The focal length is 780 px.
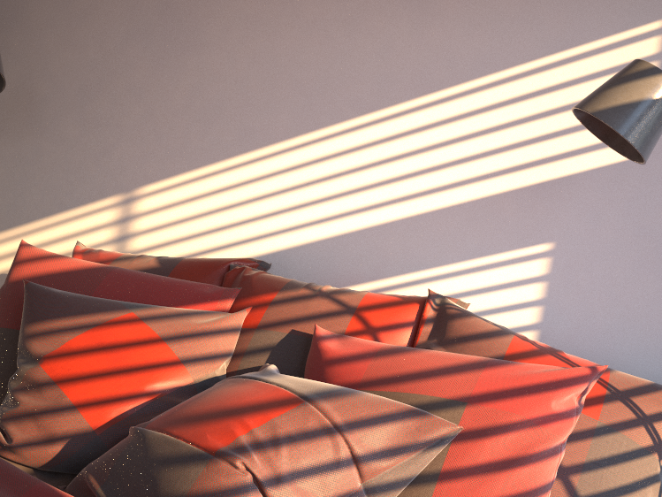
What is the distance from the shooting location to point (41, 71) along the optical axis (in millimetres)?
3187

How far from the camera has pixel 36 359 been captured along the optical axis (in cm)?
195

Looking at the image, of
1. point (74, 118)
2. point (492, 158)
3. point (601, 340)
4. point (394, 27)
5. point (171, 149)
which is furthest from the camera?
point (74, 118)

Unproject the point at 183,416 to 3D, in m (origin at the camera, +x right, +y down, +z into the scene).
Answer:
(-0.30, 0.34, 1.61)

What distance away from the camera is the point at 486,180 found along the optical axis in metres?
2.33

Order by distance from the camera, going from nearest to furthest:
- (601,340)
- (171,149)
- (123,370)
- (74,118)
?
(123,370), (601,340), (171,149), (74,118)

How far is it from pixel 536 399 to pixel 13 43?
2647 mm

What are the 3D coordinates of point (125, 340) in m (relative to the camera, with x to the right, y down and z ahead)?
(-0.52, 0.24, 1.99)

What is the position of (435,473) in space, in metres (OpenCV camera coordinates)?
(0.21, 0.45, 1.56)

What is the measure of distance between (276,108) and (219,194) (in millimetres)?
363

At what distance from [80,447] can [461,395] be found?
0.88m

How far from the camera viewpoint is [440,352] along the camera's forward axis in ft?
6.05

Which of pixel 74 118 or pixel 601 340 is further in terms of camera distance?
pixel 74 118

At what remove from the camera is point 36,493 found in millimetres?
1587

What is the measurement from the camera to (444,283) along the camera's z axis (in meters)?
2.37

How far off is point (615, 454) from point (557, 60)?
44.2 inches

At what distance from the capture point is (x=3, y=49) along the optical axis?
130 inches

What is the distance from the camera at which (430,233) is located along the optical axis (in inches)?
94.3

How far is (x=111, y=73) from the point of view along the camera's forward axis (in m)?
3.02

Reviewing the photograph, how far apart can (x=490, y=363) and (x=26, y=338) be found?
1174 mm

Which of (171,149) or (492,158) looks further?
(171,149)

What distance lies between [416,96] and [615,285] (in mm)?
830
